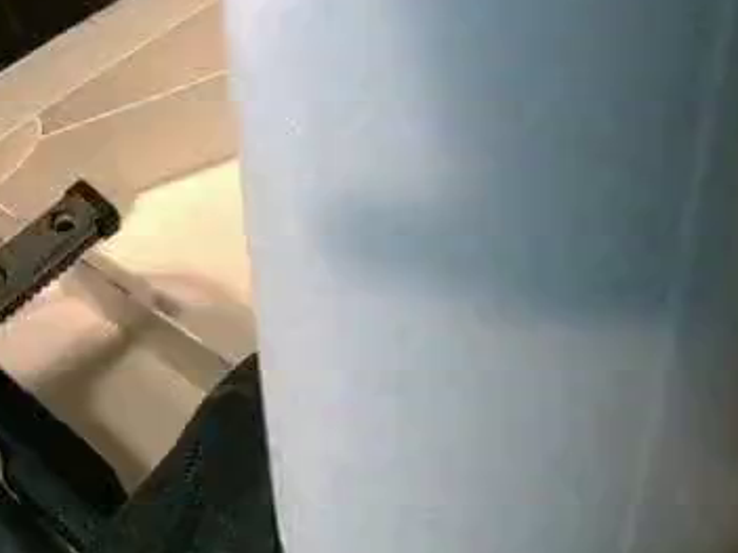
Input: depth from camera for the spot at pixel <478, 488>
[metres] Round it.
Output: 0.05
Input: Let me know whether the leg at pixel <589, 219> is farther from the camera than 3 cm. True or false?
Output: true
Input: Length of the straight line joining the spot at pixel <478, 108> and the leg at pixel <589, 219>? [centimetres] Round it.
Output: 1
